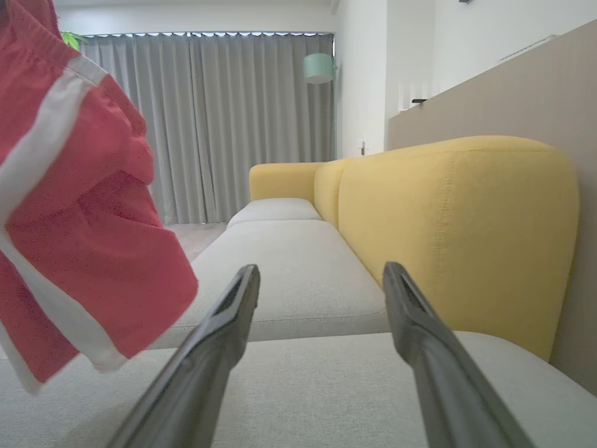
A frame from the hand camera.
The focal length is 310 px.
camera depth of the yellow backrest @ 461,236 - 53.0 centimeters
the point at 370,324 distance to camera - 59.6 centimeters
nearest pick (the point at 73,387, the point at 406,257) - the point at 73,387
camera-to-point at 442,295 distance - 55.7 centimeters
the point at 432,264–the point at 370,324 distance - 17.0 centimeters
the point at 494,43/the point at 432,264 farther from lens - the point at 494,43
camera-to-point at 540,169 distance - 51.8 centimeters
line length the yellow backrest @ 461,236 to the point at 442,295 - 11.7 centimeters
